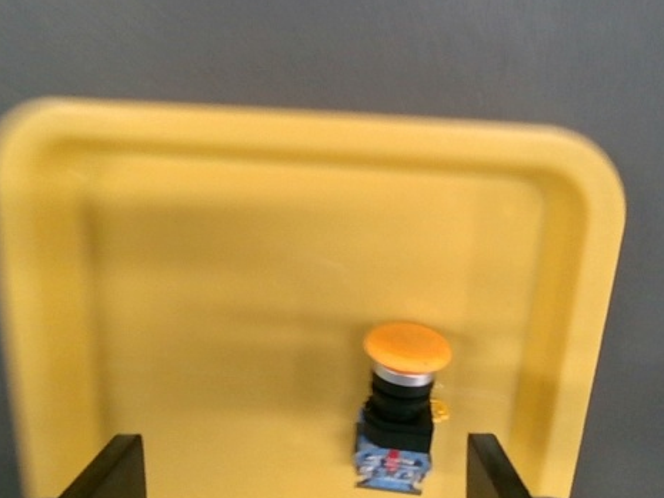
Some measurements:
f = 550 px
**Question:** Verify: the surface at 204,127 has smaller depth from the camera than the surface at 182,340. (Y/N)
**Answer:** Y.

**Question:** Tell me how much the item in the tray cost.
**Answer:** Can't tell from a photo.

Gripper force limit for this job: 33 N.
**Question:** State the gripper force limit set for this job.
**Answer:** 33 N

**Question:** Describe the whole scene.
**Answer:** A yellow tray with rounded corners sits on a dark grey surface. Inside it, right of centre near the bottom of the view, is a push-button switch with an orange mushroom-shaped cap, a silver collar, a black body and a blue-and-clear base. Two dark gripper fingertips show at the bottom edge of the picture.

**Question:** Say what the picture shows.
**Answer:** An orange-capped push-button switch lies in a yellow tray on a dark grey surface, with two dark gripper fingertips at the bottom edge.

